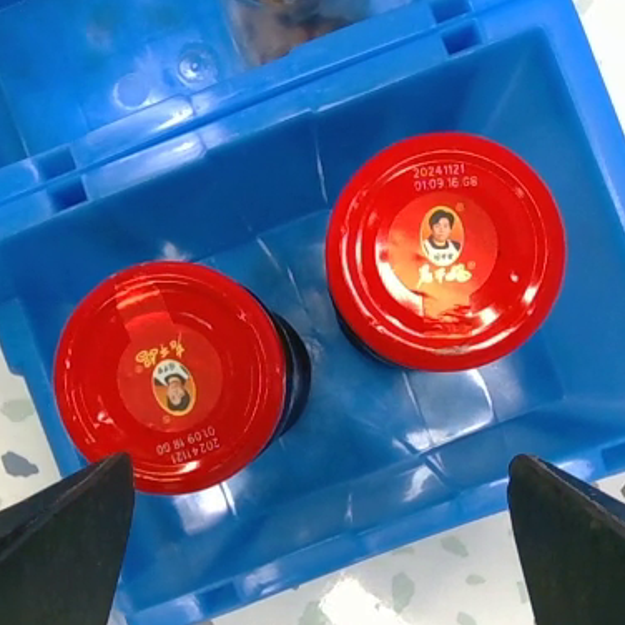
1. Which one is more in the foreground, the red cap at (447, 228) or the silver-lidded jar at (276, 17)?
the red cap
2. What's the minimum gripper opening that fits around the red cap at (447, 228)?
6.4 cm
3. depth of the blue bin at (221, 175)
22.6 cm
